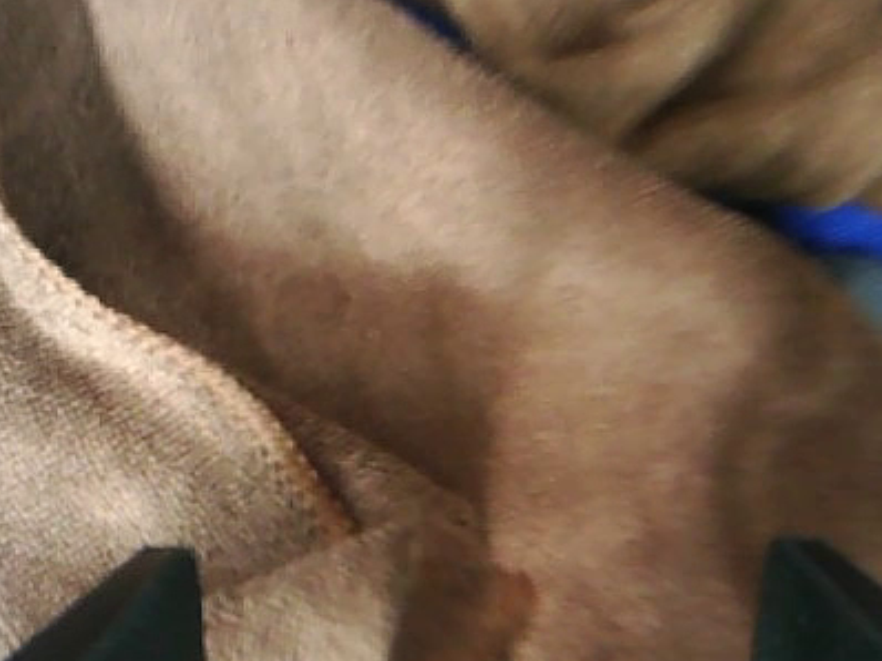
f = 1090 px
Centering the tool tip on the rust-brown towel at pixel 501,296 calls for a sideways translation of 5 millimeters to the right.
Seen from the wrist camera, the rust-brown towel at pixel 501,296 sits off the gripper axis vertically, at 17 millimeters up.
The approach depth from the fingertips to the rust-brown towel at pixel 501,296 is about 63 millimeters.
